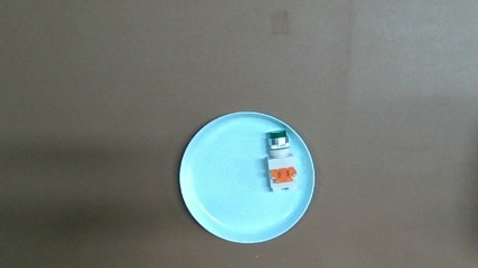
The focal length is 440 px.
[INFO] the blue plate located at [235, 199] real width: 18.7 centimeters
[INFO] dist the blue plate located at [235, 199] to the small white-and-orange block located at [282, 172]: 8.4 centimeters
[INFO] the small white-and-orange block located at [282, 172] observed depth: 58.6 centimeters
